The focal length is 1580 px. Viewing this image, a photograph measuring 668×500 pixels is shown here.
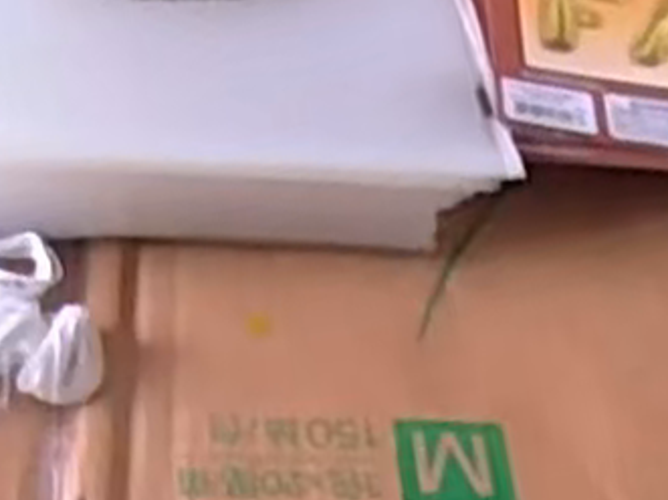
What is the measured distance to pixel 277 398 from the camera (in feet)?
1.592

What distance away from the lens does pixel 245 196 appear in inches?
20.98

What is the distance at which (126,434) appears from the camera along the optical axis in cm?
47.0

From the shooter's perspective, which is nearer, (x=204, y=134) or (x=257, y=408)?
(x=257, y=408)

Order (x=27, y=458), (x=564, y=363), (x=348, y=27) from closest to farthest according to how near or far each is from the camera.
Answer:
(x=27, y=458) < (x=564, y=363) < (x=348, y=27)

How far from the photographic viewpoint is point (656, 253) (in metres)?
0.552

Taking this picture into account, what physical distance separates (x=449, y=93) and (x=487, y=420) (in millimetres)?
127

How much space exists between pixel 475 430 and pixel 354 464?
0.040 meters

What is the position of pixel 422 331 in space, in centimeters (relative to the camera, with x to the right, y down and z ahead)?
(2.8, 2.6, 51.2)

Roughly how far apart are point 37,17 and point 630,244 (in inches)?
8.86

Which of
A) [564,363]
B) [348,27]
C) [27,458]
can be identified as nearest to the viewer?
[27,458]

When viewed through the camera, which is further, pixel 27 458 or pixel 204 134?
pixel 204 134

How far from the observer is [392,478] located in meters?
0.467

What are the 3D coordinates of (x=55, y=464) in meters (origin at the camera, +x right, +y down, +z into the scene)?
(-0.082, 0.063, 0.460)

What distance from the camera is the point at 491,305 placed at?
52.5cm

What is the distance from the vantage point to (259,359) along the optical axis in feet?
1.625

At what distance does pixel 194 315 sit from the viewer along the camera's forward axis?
1.663 ft

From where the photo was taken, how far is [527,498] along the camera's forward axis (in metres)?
0.469

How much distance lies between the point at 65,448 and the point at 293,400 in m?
0.071

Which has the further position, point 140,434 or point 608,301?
point 608,301

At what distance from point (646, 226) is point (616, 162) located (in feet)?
0.088

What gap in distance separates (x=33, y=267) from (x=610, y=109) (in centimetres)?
20.9

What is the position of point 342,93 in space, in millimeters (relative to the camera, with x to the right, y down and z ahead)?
(3, -55, 557)
